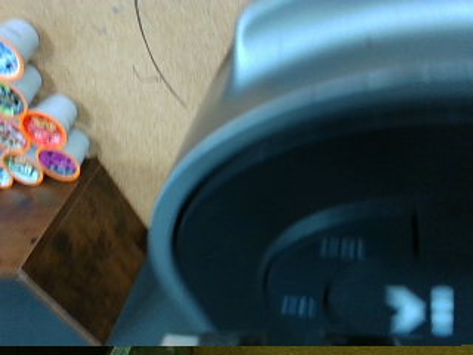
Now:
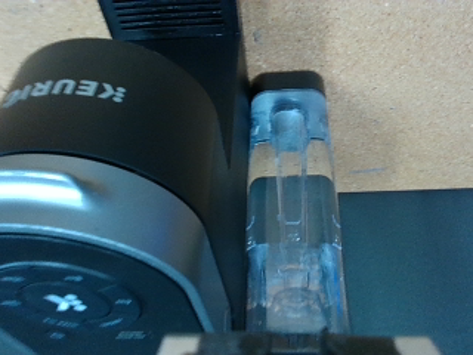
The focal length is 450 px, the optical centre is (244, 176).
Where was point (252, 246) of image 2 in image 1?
out of view
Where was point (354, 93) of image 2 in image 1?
out of view
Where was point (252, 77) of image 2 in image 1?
out of view
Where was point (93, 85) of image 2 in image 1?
out of view
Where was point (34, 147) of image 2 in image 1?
out of view
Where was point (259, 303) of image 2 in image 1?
out of view
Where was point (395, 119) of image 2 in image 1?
out of view
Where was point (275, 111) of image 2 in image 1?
out of view
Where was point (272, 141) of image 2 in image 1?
out of view
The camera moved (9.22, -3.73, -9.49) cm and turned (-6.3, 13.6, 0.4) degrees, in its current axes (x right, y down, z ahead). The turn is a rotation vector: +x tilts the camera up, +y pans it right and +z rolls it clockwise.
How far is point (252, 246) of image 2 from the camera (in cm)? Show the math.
In image 1: out of view, so can't triangulate
Depth by eye ~ 36.0 cm
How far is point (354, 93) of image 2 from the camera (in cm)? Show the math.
In image 1: out of view, so can't triangulate
Depth by eye ~ 49.3 cm
